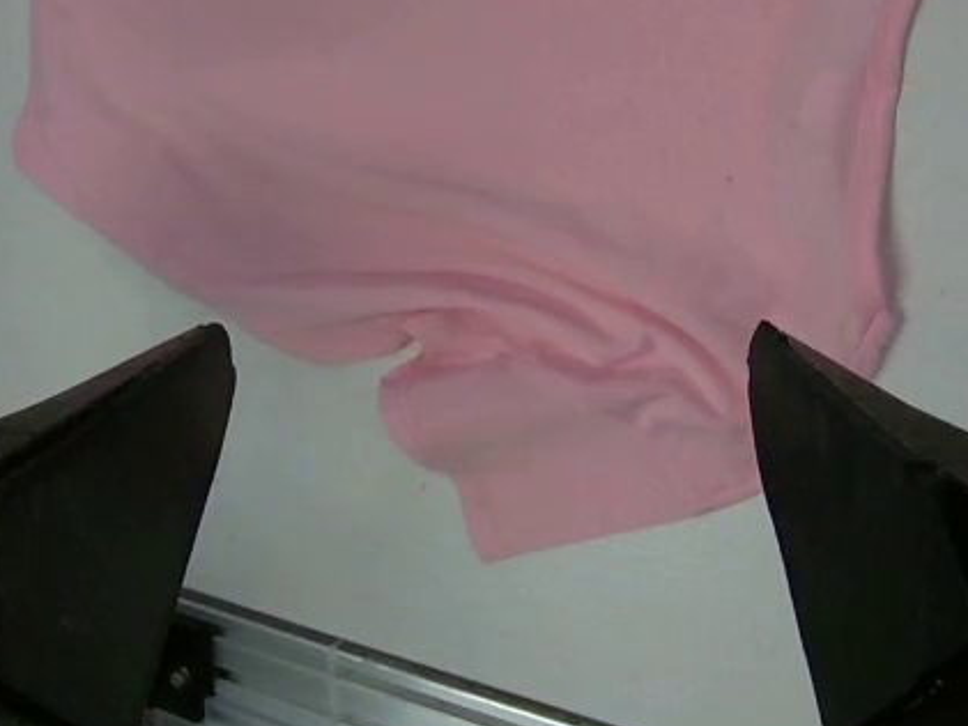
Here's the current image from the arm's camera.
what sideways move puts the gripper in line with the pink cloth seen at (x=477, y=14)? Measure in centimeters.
1.9 centimeters to the left
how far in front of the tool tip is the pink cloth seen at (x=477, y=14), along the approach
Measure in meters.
approximately 0.311 meters
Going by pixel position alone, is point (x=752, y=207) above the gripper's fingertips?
yes
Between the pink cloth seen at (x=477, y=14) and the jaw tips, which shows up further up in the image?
the pink cloth seen at (x=477, y=14)
